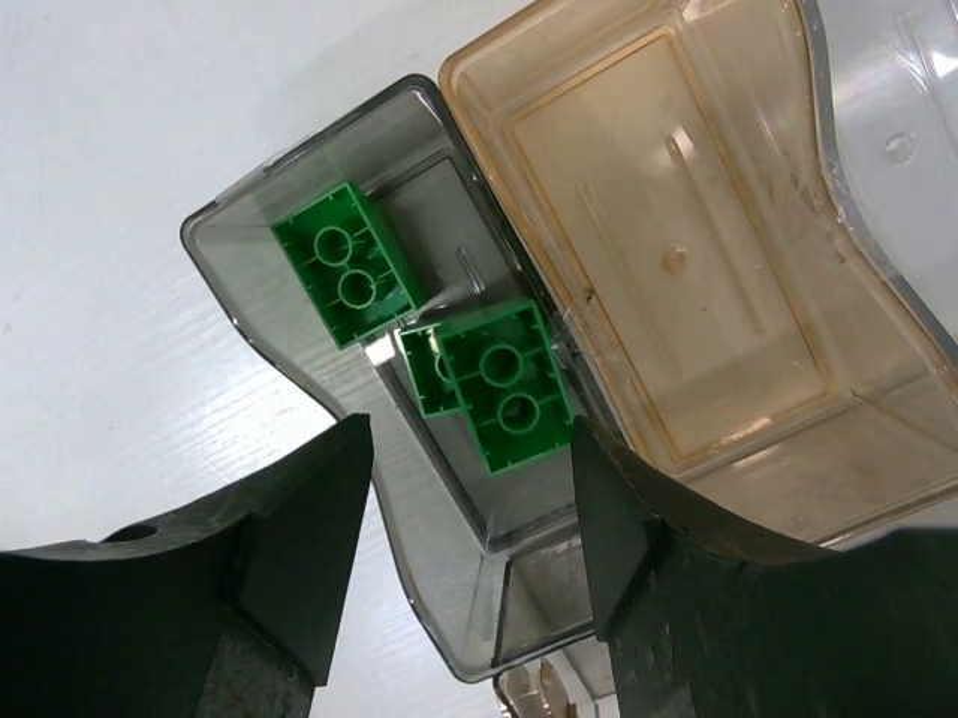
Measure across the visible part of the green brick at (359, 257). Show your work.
True size ≈ 3.4 cm
Endpoints: (306, 288), (394, 238)
Size in the image = sqrt((394 - 306)^2 + (288 - 238)^2) = 101 px
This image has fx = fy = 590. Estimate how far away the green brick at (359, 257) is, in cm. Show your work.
Depth = focal length * true size / size in the image = 590 * 3.4 / 101 = 19.9 cm
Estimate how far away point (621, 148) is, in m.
0.202
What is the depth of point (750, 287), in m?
0.208
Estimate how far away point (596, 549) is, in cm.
11.2
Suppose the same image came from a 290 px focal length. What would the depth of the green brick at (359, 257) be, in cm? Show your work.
Depth = focal length * true size / size in the image = 290 * 3.4 / 101 = 9.8 cm
